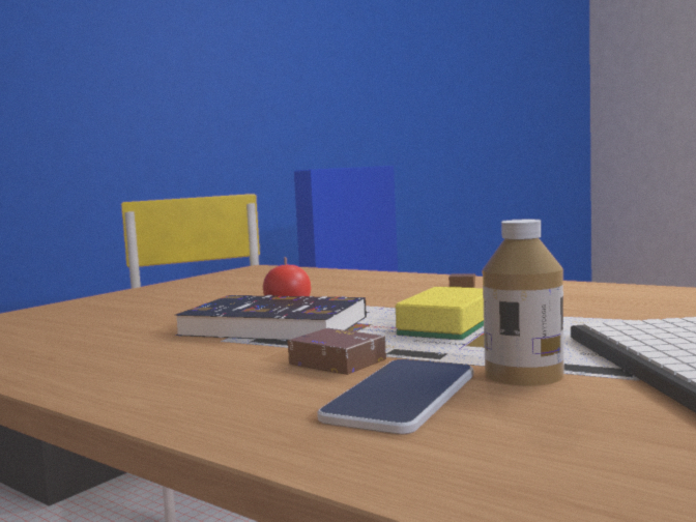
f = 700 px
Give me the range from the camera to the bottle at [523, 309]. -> Depth: 558 millimeters.
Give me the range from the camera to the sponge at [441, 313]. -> Depth: 726 millimeters.
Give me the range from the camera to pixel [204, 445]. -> Depth: 464 millimeters.
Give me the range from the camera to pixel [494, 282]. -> Depth: 568 millimeters.
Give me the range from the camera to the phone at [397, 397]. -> Depth: 524 millimeters.
